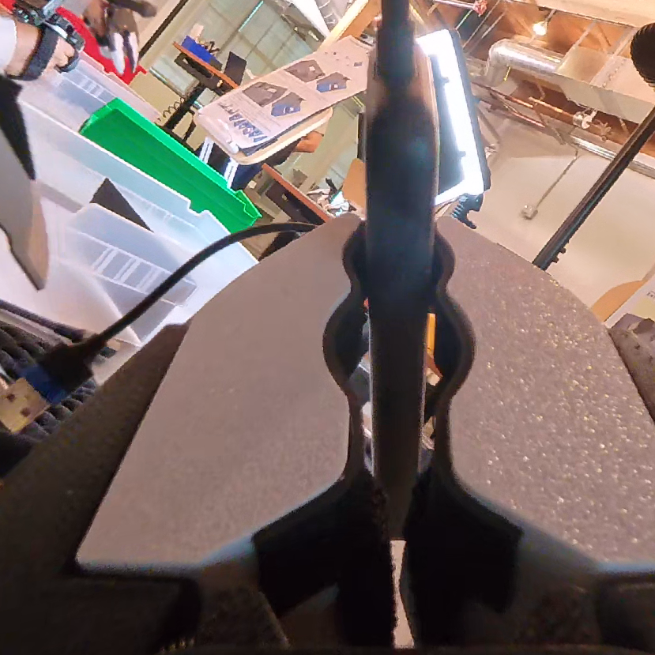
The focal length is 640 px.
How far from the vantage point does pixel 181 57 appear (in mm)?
4879

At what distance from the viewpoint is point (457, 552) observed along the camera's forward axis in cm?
7.6

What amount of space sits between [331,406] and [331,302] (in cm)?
2.3

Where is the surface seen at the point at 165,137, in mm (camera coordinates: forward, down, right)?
(1068, -322, -260)

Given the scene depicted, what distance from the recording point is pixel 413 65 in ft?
0.312

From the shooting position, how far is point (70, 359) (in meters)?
0.368

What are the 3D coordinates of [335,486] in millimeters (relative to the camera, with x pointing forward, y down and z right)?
(74, 17, 2)

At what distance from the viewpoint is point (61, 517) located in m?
0.074

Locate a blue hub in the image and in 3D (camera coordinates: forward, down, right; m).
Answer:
(52, 374), at (0.368, 0.022, -0.144)

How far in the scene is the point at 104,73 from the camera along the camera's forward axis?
1.358 meters

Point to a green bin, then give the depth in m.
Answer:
[167, 160], 1.020 m

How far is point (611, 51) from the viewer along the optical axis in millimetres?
4073

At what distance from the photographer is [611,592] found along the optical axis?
6.2 centimetres

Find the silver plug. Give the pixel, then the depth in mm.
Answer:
(15,403), 352 mm

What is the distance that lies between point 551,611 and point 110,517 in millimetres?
46
